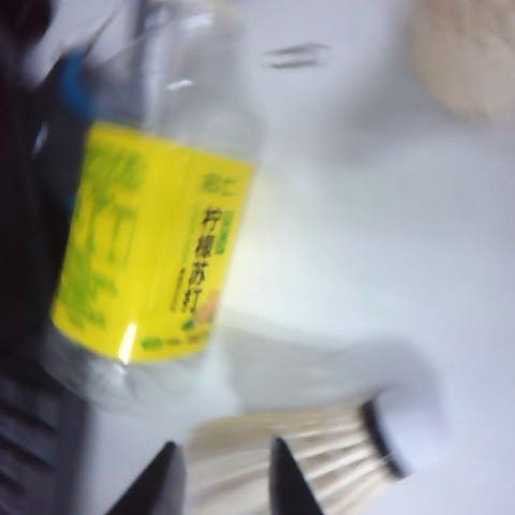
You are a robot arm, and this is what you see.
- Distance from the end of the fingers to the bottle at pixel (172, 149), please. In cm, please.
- About 11.1 centimetres
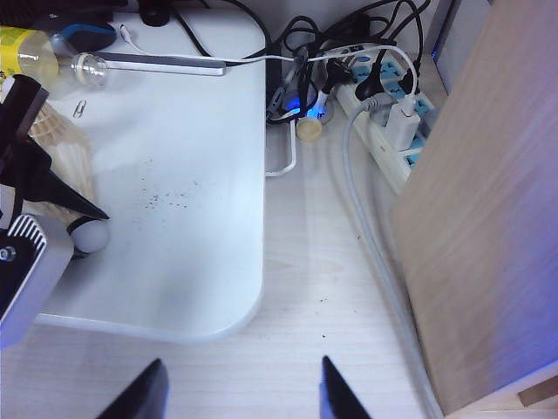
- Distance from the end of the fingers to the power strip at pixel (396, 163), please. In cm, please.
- About 37.9 centimetres
